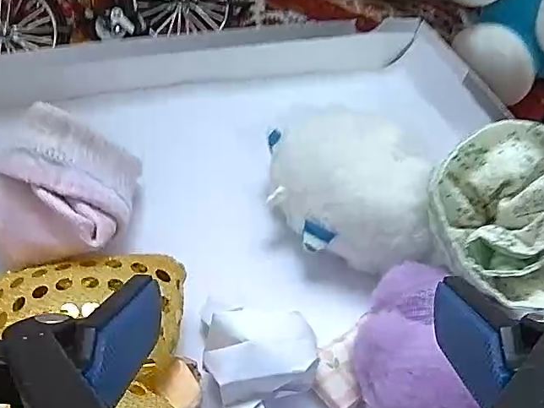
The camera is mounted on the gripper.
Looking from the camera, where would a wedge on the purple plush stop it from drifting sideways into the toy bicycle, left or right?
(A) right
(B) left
B
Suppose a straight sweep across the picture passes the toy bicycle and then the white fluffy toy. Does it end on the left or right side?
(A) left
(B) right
B
